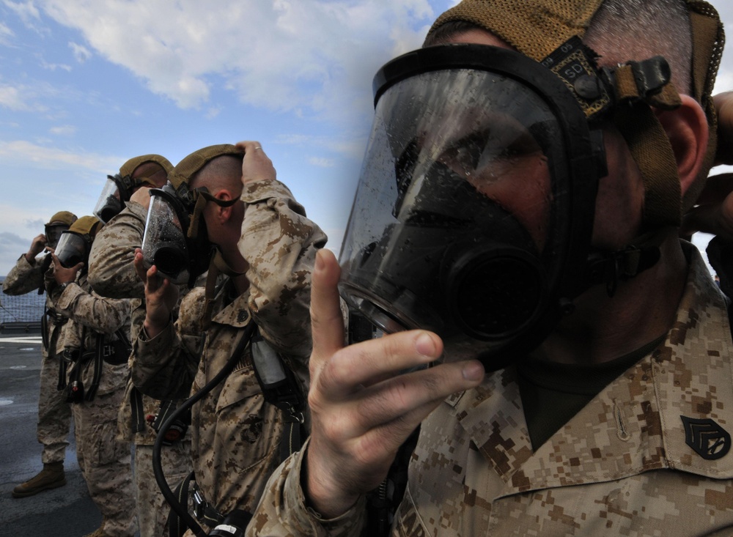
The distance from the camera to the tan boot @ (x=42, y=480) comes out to 11 feet.
